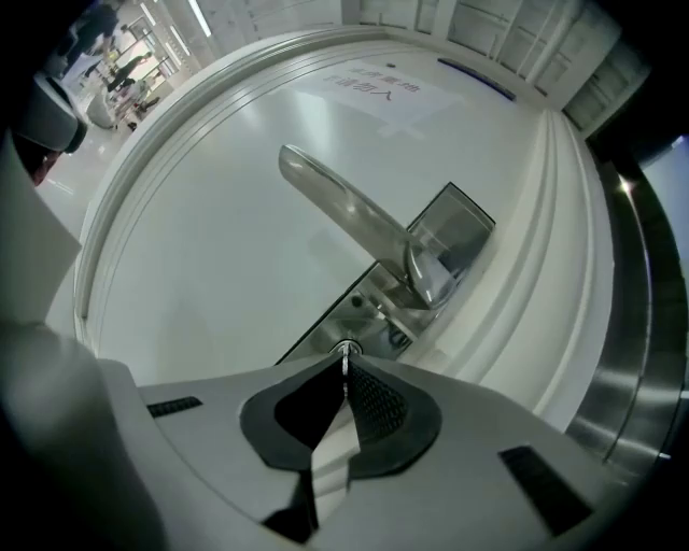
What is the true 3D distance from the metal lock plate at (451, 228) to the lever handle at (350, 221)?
around 11.2 centimetres
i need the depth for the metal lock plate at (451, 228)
around 13.6 centimetres
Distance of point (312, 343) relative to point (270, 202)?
around 15.1 centimetres
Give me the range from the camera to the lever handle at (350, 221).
around 8.3 centimetres
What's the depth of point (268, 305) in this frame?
around 14.1 centimetres
